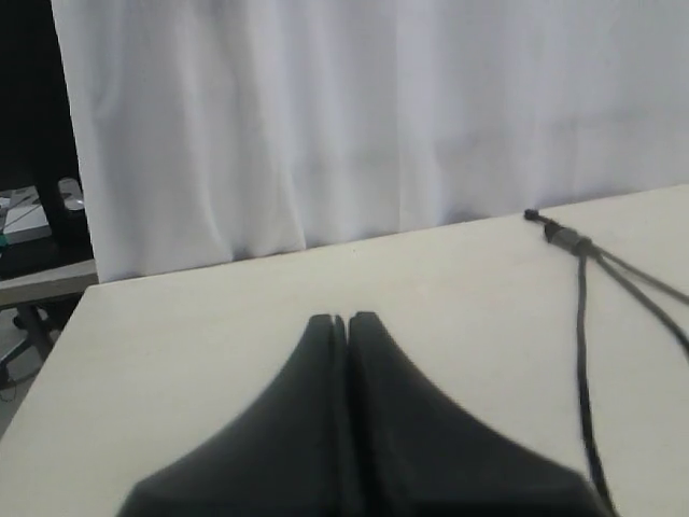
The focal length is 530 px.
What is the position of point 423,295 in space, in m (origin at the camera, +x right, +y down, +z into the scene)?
(0.090, 0.068, 0.587)

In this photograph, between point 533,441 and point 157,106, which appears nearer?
point 533,441

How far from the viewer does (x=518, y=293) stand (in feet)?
1.876

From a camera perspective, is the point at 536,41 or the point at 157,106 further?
the point at 536,41

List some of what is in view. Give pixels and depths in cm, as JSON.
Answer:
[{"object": "knot", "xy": [561, 233], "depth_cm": 66.4}]

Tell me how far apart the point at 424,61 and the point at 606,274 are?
1.075 ft

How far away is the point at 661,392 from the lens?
41.9cm

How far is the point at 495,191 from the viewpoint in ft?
2.489

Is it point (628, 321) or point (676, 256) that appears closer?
point (628, 321)

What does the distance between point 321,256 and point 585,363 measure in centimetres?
34.9

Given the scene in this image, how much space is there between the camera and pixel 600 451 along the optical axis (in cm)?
37.3

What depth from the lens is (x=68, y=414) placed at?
46.7 cm

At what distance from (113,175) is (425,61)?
0.408 meters

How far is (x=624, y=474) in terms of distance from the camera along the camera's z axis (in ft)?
1.162

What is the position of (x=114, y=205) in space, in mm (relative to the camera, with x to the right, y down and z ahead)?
(-285, -37, 666)

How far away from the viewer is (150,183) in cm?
65.5

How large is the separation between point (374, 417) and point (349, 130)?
626mm

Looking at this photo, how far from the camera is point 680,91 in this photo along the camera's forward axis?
740 millimetres
